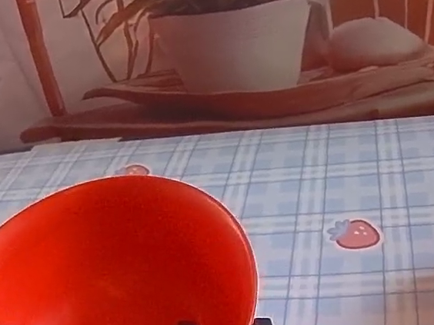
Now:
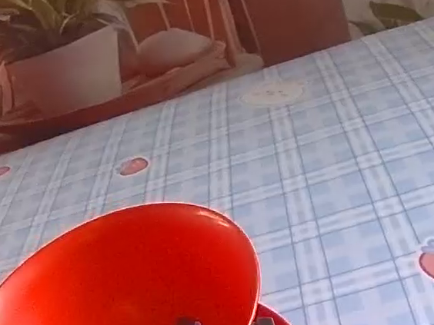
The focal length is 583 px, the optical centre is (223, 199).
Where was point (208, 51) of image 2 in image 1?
[416, 56]
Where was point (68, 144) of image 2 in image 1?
[239, 157]
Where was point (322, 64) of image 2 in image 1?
out of view
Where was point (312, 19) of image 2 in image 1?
out of view
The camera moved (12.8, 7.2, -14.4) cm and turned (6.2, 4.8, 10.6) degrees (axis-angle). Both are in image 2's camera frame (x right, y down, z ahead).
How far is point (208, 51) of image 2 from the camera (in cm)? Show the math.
In image 1: (416, 56)
Lens distortion: too large to triangulate
Depth by eye ≈ 66.6 cm
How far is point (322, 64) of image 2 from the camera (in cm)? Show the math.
In image 1: out of view, so can't triangulate
Depth by eye ≈ 52.3 cm
